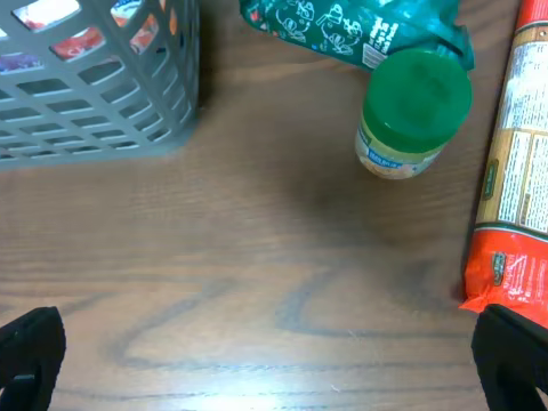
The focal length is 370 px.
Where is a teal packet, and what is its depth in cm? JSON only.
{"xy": [355, 30], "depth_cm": 28.5}
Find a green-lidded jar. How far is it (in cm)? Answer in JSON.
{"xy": [418, 98], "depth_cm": 23.5}
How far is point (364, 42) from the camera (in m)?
0.291
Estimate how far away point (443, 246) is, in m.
0.287
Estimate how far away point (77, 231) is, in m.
0.324
